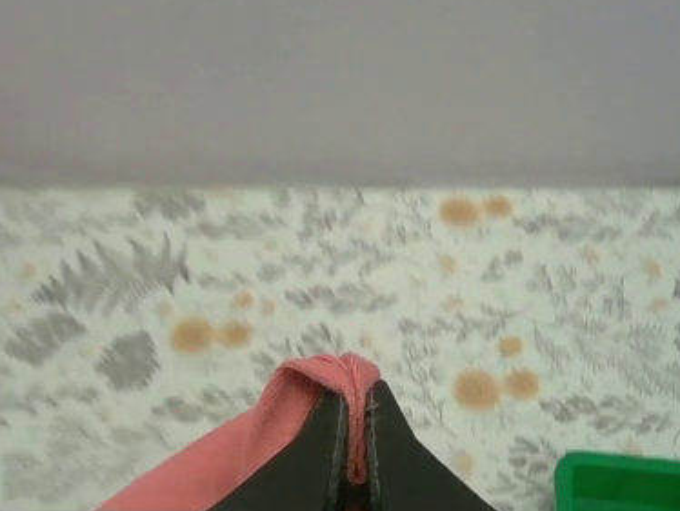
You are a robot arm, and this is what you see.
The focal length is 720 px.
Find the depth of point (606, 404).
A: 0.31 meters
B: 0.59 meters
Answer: B
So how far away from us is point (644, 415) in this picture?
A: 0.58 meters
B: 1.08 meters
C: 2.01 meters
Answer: A
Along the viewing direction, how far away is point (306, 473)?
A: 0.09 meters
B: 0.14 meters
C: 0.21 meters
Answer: A
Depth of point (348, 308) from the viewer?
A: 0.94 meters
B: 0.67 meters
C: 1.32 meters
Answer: B
